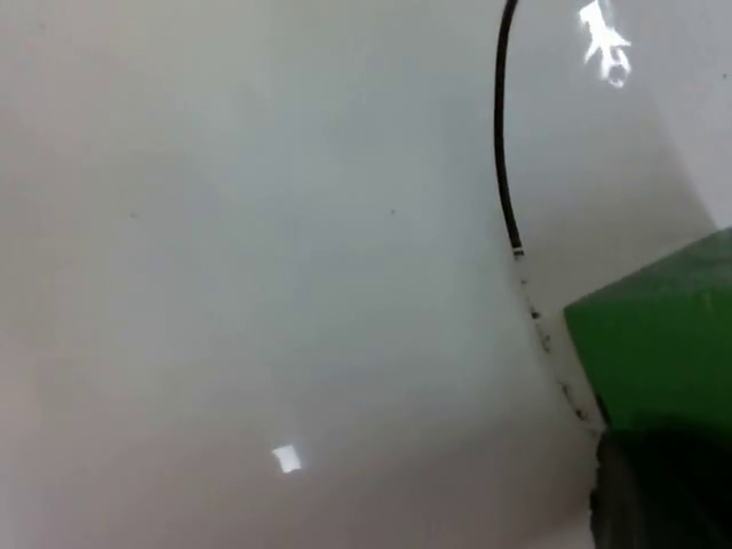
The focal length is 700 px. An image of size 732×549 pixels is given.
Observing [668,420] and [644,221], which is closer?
[668,420]

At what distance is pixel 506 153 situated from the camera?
14.1 cm

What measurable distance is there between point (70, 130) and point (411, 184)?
5.8 cm

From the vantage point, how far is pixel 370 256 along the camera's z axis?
0.13 m

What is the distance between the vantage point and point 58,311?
10.4cm

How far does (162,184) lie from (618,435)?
0.274 ft

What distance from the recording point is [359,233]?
126mm

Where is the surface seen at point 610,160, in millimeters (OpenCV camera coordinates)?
(51, -27, 152)

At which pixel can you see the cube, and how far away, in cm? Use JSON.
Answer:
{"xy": [663, 332], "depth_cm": 11.0}

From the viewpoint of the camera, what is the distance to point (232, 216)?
0.12 m

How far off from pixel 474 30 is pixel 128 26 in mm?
66

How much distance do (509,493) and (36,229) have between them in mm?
92

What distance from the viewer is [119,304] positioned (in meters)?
0.11

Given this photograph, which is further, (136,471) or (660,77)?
(660,77)

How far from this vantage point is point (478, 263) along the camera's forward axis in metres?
0.14

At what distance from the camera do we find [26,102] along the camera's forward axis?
0.11 m

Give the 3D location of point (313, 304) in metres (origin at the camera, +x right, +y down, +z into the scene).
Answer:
(-0.010, 0.003, 0.120)
